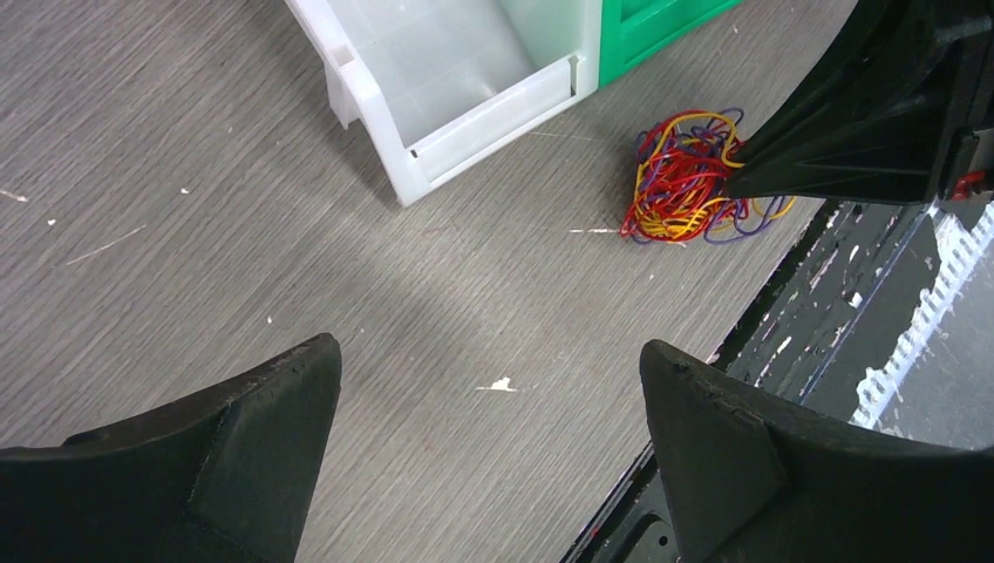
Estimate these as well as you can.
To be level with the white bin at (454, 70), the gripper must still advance 18 cm.
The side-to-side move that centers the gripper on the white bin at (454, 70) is 2 cm to the left.
